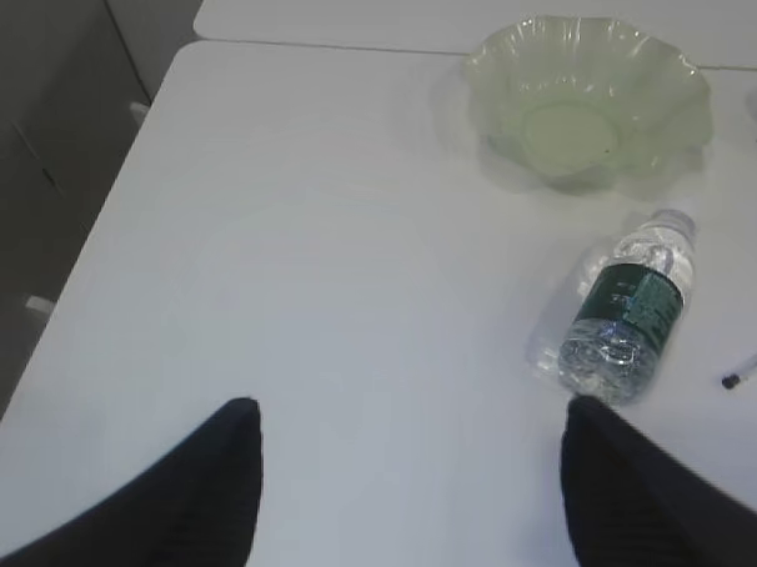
1. Side offset from my fingertips to the bottle located at column 621, row 314 (cm)? Round it. Don't use digits.
Right fourteen centimetres.
2. Still short of the bottle located at column 621, row 314 after the jaws advance 10 centimetres straight ahead? (yes/no)
Yes.
